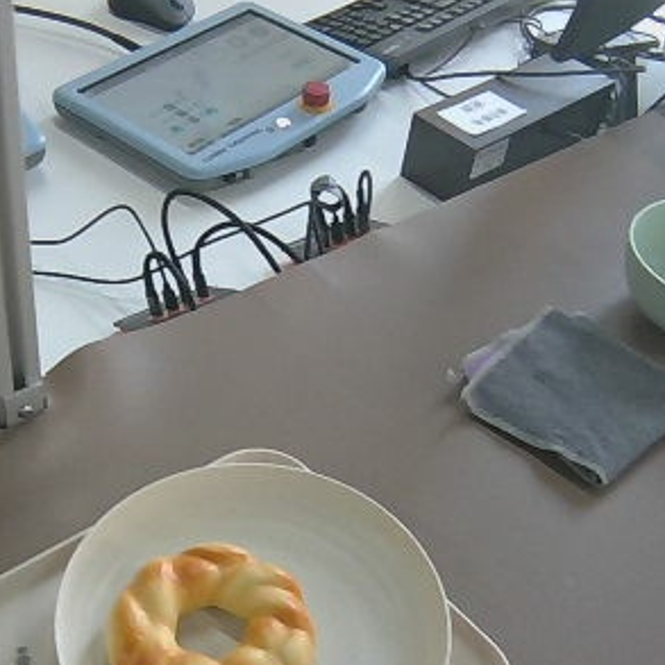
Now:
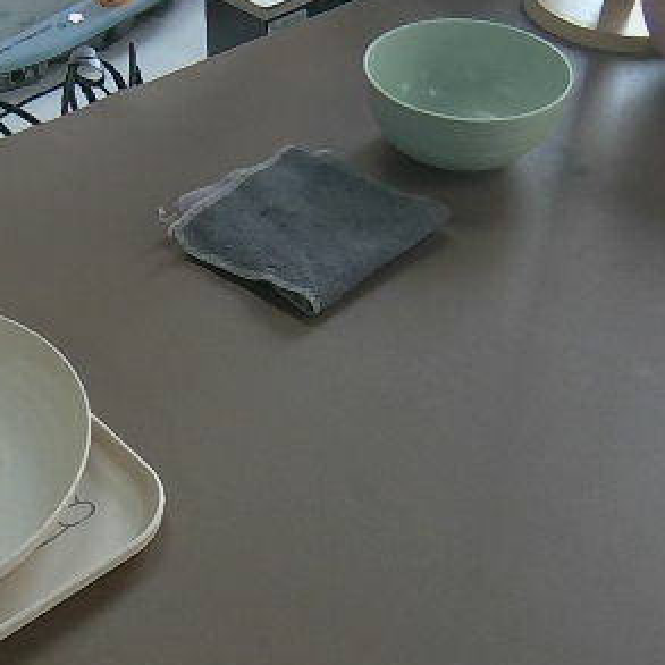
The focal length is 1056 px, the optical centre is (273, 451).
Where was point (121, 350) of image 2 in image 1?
[431, 514]
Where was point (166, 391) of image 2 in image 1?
[481, 560]
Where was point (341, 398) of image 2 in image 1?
[639, 578]
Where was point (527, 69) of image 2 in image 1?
out of view
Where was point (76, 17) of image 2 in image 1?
[282, 121]
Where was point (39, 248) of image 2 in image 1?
[335, 398]
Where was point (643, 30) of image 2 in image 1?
out of view
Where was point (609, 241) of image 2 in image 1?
out of view
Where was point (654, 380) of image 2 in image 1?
out of view
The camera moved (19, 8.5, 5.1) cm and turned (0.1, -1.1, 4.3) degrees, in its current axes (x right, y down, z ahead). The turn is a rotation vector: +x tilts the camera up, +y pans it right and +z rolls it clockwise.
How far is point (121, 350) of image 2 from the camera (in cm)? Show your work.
In image 1: (431, 514)
Lens distortion: small
Without the rotation = (431, 514) rotated by (-0.1, 1.1, -4.3) degrees = (456, 503)
Disparity in x = 456 - 121 = 335 px
Pixels from centre = 456 - 273 = 183 px
Depth = (focal length × move right - pixels from centre × move ahead) / disparity = (1056 × 19 - 183 × 5.1) / 335 = (20064 - 933.3) / 335 = 19130.7 / 335 = 57.1 cm
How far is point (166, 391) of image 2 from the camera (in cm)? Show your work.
In image 1: (481, 560)
Lens distortion: small
Without the rotation = (481, 560) rotated by (-0.1, 1.1, -4.3) degrees = (510, 546)
Disparity in x = 510 - 166 = 344 px
Pixels from centre = 510 - 273 = 237 px
Depth = (focal length × move right - pixels from centre × move ahead) / disparity = (1056 × 19 - 237 × 5.1) / 344 = (20064 - 1208.7) / 344 = 18855.3 / 344 = 54.8 cm
